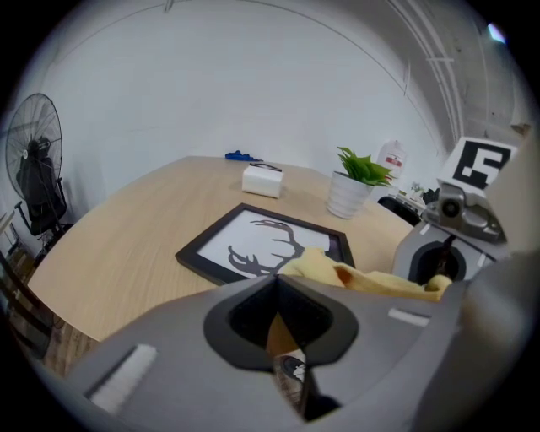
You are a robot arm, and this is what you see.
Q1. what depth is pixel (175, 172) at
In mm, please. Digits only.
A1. 404

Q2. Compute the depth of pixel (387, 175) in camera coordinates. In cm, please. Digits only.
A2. 21.2

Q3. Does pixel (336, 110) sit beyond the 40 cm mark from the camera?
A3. yes

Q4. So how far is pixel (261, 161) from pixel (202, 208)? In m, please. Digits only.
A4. 0.769

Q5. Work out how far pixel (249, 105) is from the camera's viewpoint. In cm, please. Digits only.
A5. 69.9

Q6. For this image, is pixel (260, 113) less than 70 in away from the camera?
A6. yes

